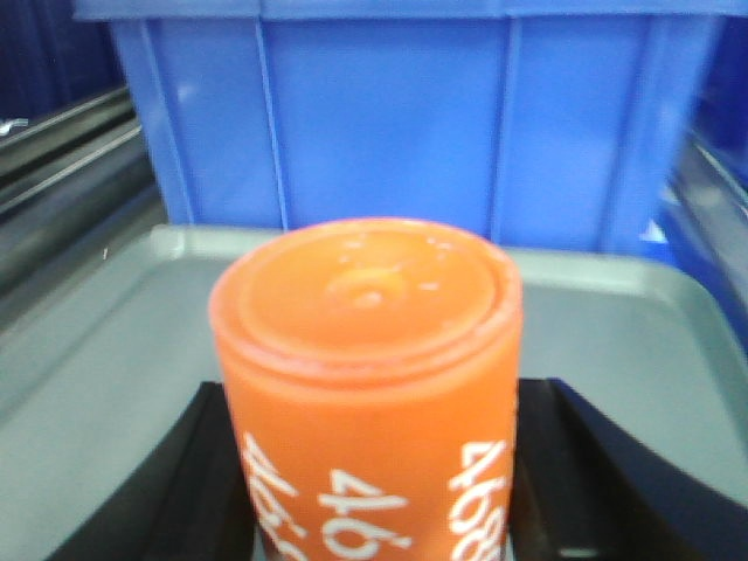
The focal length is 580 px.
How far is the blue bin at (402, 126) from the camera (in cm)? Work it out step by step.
True size ≈ 32.5 cm
Edge pixels: (144, 126), (683, 126)
Size in the image = 683 - 144 = 539 px
Depth = focal length · true size / size in the image = 580 · 32.5 / 539 = 35.0 cm
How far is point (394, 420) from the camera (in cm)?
6.9
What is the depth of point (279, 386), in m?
0.069
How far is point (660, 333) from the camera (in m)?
0.311
